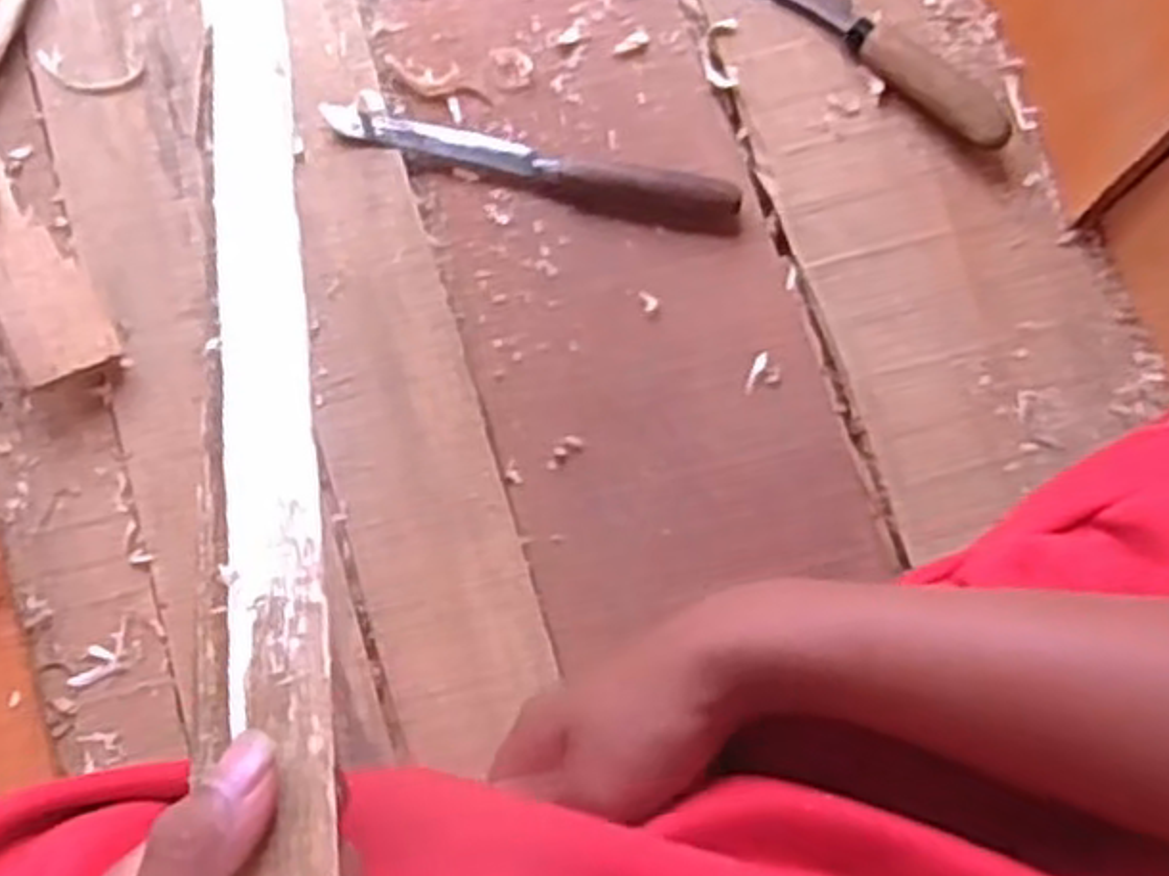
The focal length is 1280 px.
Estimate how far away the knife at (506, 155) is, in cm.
67.5
